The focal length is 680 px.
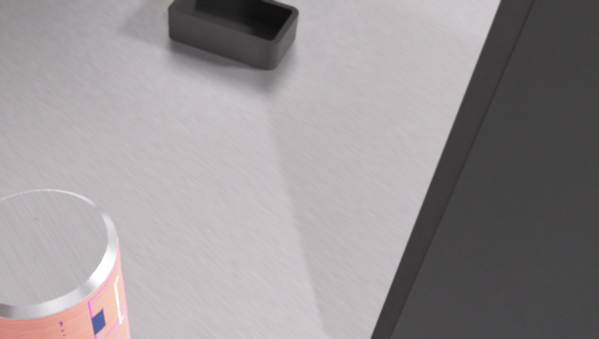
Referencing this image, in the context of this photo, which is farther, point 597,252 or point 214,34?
point 214,34

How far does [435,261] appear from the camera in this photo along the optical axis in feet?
0.906

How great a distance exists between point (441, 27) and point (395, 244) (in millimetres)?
283

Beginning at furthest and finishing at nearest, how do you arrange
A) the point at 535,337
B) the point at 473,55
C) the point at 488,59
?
the point at 473,55 → the point at 535,337 → the point at 488,59

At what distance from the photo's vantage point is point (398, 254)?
1.560 feet

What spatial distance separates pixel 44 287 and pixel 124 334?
0.080m

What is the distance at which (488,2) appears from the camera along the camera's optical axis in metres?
0.718

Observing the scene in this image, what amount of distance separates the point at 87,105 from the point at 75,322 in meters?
0.268

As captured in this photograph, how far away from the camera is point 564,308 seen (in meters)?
0.252

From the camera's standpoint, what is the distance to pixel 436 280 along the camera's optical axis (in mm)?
283

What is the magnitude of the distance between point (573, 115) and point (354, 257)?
280 mm

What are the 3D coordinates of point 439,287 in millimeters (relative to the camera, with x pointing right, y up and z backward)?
(58, -49, -284)

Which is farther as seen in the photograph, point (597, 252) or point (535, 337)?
point (535, 337)

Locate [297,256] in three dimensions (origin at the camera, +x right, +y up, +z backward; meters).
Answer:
(-0.002, -0.059, -0.464)

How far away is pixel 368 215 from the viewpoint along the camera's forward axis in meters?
0.497

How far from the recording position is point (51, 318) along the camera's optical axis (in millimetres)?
299

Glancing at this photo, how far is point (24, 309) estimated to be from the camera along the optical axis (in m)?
0.294

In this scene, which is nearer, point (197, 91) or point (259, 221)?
point (259, 221)

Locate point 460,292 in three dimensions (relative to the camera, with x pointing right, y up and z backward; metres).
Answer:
(0.066, -0.050, -0.278)

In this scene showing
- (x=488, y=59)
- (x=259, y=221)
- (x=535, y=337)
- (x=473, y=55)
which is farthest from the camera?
(x=473, y=55)

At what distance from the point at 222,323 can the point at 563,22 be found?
0.972 feet

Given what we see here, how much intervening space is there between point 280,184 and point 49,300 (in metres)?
0.235

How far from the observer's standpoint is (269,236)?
0.473 m
